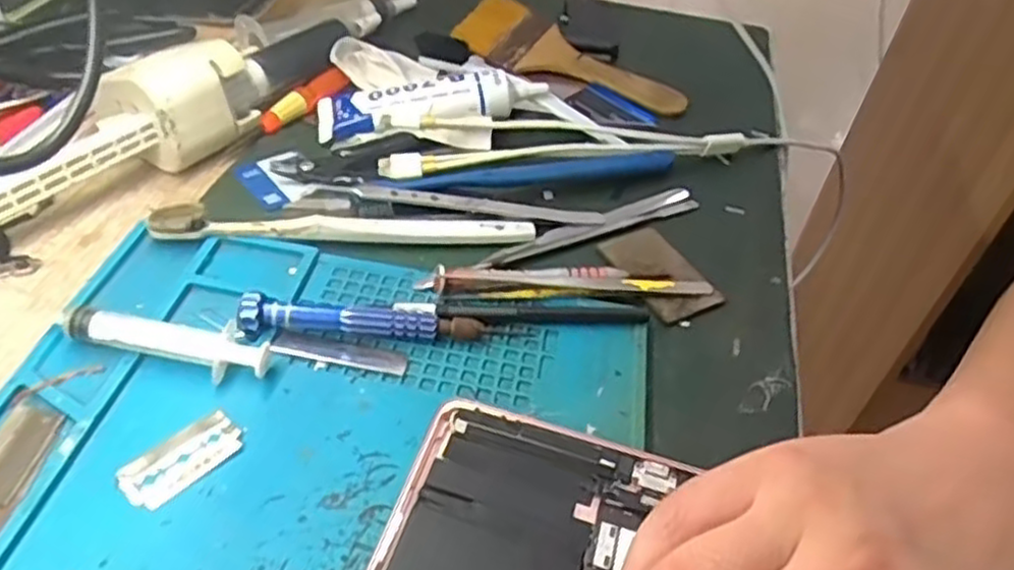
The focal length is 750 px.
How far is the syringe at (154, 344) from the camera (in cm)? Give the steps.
Opposite edges: (63, 318), (268, 370)
Actual size across the line of sight ≈ 8.6 cm
Size in pixels = √((268 − 63)² + (370 − 318)²) = 211 px
Depth = focal length × actual size ÷ size in pixels = 750 × 8.6 ÷ 211 = 30.6 cm
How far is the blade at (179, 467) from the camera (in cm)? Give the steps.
Opposite edges: (126, 499), (236, 423)
Actual size across the line of sight ≈ 4.9 cm
Size in pixels = √((236 − 126)² + (499 − 423)²) = 134 px
Depth = focal length × actual size ÷ size in pixels = 750 × 4.9 ÷ 134 = 27.4 cm
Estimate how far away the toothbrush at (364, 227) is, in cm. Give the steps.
Opposite edges: (145, 220), (536, 230)
Actual size across the line of sight ≈ 19.1 cm
Size in pixels = √((536 − 145)² + (230 − 220)²) = 391 px
Depth = focal length × actual size ÷ size in pixels = 750 × 19.1 ÷ 391 = 36.6 cm
